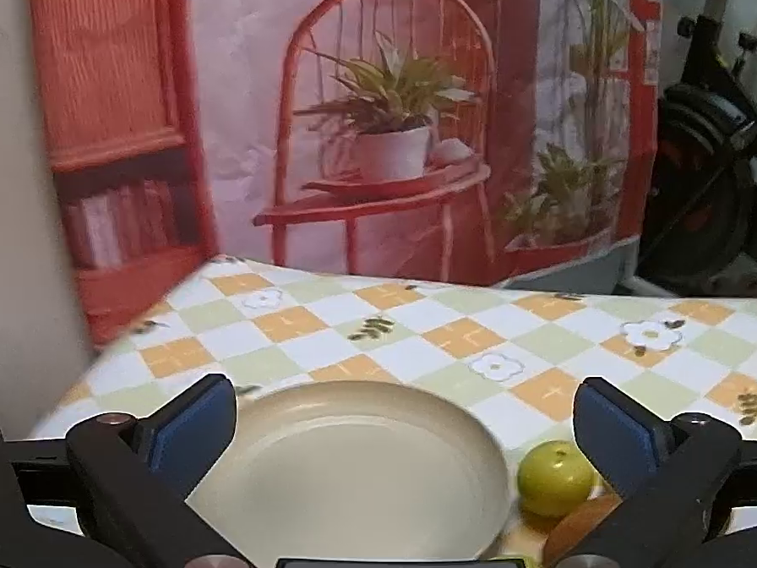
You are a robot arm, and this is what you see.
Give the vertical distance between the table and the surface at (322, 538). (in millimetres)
Its height is 0 millimeters.
